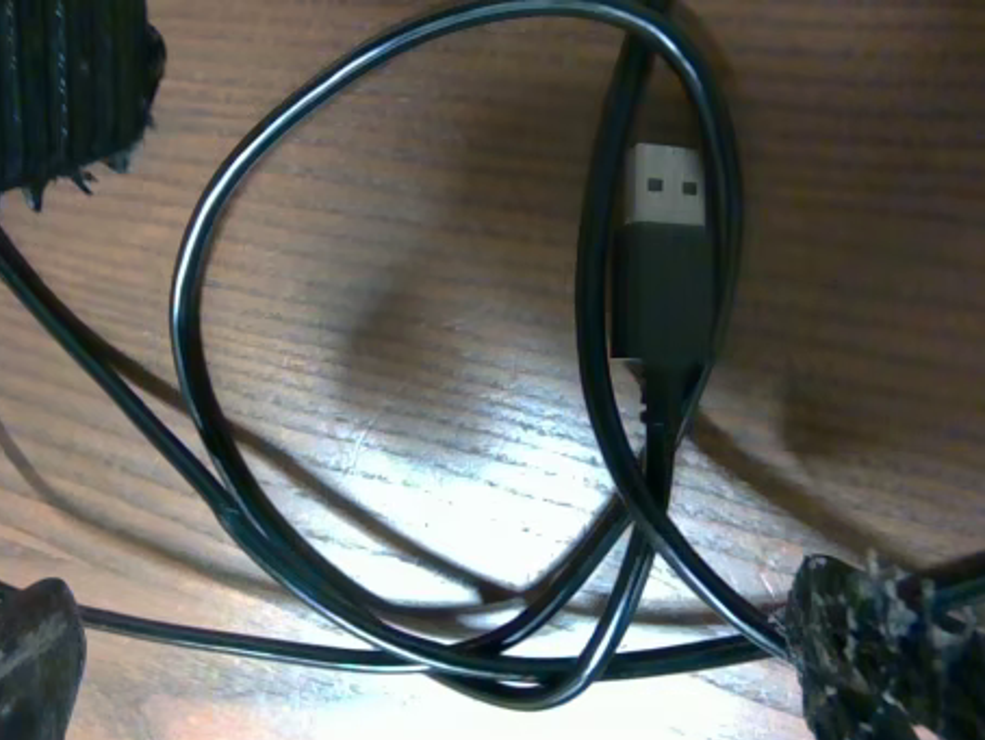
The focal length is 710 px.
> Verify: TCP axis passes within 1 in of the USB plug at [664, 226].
No
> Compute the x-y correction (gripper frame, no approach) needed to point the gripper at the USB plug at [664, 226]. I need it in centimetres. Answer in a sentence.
The alignment correction needed for the USB plug at [664, 226] in the end effector's frame is 3.8 cm right and 4.9 cm up.
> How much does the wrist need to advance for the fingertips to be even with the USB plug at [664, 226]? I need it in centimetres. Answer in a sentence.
Along the gripper's pointing direction, the USB plug at [664, 226] lies ahead of the fingertips by 3.7 cm.
